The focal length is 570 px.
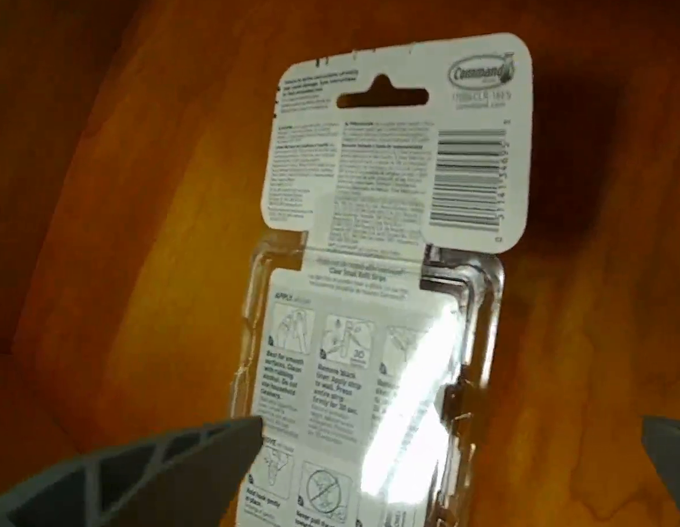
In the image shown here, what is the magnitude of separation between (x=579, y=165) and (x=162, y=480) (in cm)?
13.9

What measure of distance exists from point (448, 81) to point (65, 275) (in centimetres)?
25.4

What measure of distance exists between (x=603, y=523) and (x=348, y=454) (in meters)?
0.076

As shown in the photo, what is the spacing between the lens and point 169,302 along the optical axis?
26.7cm

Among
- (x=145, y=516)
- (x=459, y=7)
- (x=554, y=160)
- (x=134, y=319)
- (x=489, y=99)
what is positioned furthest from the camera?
(x=134, y=319)

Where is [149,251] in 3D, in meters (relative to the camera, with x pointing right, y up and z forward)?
(-0.091, 0.006, 0.280)

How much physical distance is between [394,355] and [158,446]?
8.1 cm

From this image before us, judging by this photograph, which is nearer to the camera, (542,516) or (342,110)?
(542,516)

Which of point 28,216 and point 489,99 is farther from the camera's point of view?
point 28,216

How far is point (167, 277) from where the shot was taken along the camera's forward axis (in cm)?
27.0

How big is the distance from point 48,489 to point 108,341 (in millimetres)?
230

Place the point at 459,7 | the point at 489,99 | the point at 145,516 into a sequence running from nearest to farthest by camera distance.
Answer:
the point at 145,516
the point at 489,99
the point at 459,7

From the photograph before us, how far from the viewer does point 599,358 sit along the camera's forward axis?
15.0cm

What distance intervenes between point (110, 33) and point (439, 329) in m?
0.262

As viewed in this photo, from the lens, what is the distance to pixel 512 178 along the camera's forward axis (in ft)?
0.460

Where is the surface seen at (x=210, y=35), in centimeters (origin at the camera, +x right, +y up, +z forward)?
(-6.3, 10.8, 27.3)

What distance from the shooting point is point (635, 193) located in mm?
150

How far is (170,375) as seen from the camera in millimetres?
261

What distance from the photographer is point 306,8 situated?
0.237 m

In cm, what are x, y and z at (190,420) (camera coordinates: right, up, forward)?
(-6.6, -6.7, 25.0)

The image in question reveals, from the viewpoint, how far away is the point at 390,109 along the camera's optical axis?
0.167 metres

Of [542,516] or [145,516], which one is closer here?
[145,516]

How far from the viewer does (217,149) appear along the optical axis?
25.9cm
